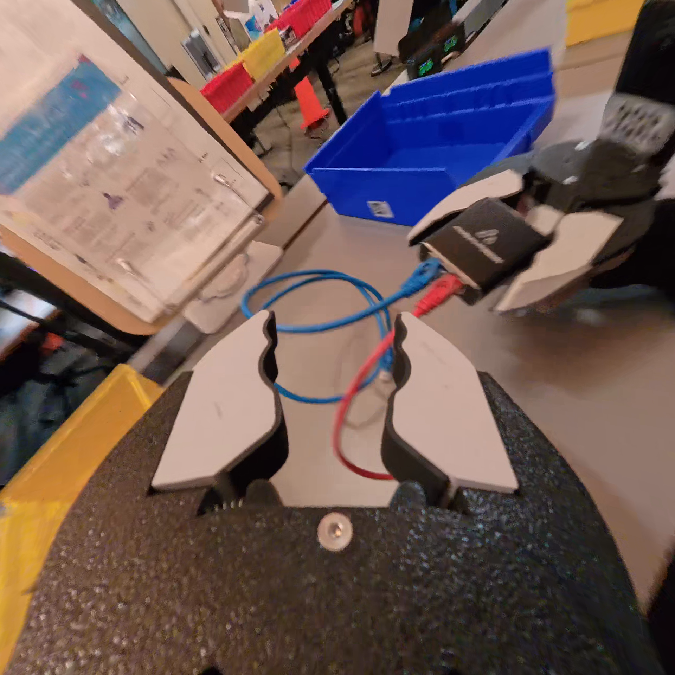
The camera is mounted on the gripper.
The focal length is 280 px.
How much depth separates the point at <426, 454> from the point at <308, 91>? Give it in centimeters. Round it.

283 centimeters

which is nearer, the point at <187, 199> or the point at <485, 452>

The point at <485, 452>

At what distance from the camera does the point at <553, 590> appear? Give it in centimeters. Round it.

4 centimeters

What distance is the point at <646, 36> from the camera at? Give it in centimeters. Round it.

15 centimeters

